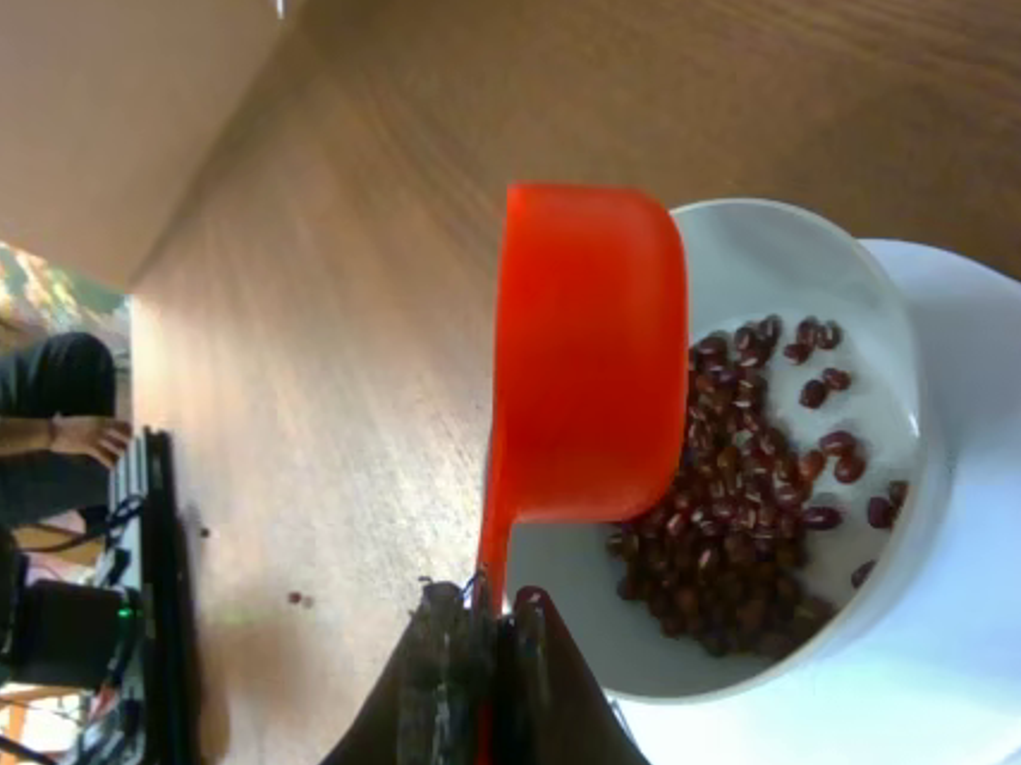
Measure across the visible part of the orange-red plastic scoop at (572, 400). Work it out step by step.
Real size: about 2.5 cm
Edges: (495, 395), (681, 409)
Size in the image = sqrt((681 - 495)^2 + (409 - 395)^2) = 187 px
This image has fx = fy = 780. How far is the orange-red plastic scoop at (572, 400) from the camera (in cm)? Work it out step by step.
Distance from the camera = focal length * real size / size in the image = 780 * 2.5 / 187 = 10.4 cm
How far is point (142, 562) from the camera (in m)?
0.538
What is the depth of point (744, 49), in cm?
33.4
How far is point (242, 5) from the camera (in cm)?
83.6
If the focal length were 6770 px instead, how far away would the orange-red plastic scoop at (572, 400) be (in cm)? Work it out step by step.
Distance from the camera = focal length * real size / size in the image = 6770 * 2.5 / 187 = 90.5 cm
